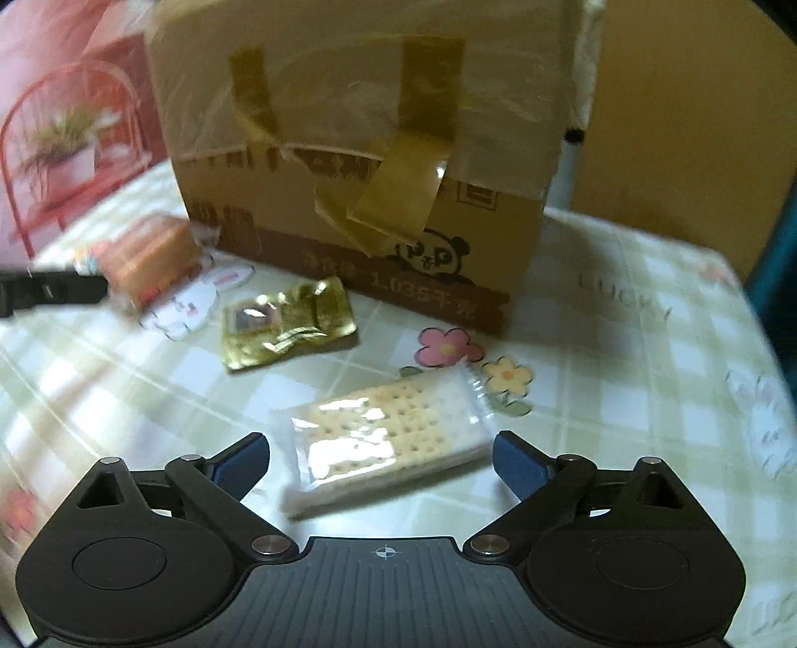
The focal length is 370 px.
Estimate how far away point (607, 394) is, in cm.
20.7
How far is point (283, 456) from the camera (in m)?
0.186
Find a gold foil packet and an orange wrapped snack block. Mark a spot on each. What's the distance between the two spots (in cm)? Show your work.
Gold foil packet: at (289, 324), depth ~ 24.6 cm
Orange wrapped snack block: at (145, 257), depth ~ 25.4 cm
Offset across the image ~ 14.5 cm
Depth offset = 25.4 - 24.6 = 0.8 cm
Distance = sqrt(offset across the image**2 + depth offset**2) = sqrt(14.5**2 + 0.8**2) = 14.5 cm
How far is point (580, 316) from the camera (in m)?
0.253
